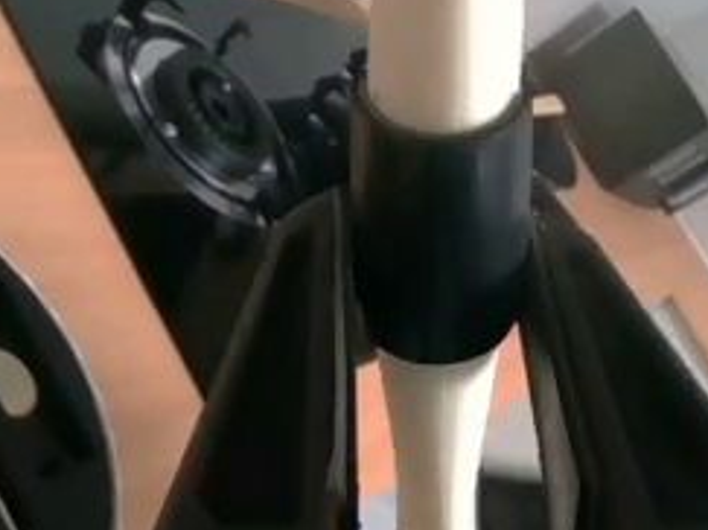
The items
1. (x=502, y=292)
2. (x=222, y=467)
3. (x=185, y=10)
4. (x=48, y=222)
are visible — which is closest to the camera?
(x=222, y=467)

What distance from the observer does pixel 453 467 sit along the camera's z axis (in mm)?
121

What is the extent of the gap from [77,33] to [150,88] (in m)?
0.055

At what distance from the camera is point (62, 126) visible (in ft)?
1.800

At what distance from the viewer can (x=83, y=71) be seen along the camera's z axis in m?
0.584

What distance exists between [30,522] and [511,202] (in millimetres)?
159

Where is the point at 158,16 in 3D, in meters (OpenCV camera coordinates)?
(-0.131, -0.168, 0.641)

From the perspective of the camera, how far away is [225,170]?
2.074 ft

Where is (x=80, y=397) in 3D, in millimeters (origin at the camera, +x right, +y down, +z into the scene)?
(-71, 34, 245)

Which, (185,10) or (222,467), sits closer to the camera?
(222,467)

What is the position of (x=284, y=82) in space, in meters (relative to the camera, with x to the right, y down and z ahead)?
(-0.056, -0.149, 0.775)

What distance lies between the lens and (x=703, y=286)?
158.2 cm

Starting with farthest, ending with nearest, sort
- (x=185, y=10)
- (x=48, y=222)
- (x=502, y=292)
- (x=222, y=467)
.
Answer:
1. (x=185, y=10)
2. (x=48, y=222)
3. (x=502, y=292)
4. (x=222, y=467)

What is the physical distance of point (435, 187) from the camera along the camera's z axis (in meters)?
0.094

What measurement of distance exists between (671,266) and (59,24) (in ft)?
3.681

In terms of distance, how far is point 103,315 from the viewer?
0.503m

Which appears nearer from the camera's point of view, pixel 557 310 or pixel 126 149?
pixel 557 310

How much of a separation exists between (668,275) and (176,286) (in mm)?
1040

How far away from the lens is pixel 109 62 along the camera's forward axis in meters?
0.604

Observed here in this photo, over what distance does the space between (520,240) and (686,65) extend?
171.2 centimetres

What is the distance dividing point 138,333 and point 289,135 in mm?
248

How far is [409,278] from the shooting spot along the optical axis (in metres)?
0.101

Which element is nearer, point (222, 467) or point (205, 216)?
point (222, 467)
